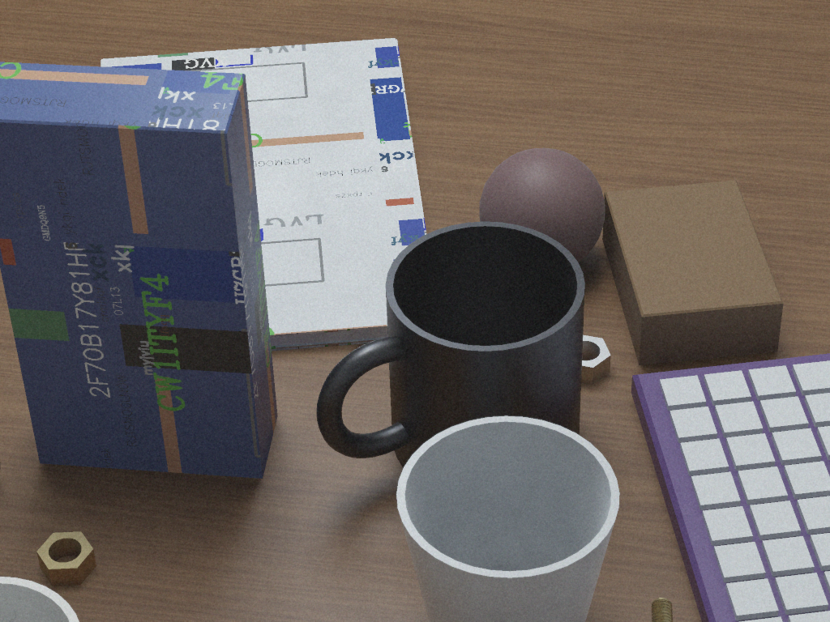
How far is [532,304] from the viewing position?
0.870 m

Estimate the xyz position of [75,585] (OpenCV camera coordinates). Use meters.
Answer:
(-0.133, 0.108, 0.821)

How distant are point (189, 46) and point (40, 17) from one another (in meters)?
0.088

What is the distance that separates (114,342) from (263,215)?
17.4 cm

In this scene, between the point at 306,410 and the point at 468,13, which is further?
the point at 468,13

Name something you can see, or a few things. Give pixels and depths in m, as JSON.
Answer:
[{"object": "box", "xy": [690, 273], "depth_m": 0.908}, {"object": "mug", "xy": [468, 307], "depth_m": 0.879}]

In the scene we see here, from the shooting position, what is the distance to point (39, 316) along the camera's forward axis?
81.6 cm

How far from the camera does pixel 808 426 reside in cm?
85.8

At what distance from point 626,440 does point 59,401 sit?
0.234 m

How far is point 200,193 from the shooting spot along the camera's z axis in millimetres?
765

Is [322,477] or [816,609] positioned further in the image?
[322,477]

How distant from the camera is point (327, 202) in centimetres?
98.4

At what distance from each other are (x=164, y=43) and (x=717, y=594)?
469mm

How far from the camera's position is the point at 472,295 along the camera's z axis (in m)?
0.875

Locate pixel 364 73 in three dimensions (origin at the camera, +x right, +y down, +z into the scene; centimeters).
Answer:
(-2.6, -12.1, 106.3)

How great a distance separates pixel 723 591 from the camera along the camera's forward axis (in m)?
0.792

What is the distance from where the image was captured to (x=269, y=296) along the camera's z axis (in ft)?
3.065

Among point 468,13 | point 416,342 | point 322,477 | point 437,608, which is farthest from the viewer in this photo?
point 468,13
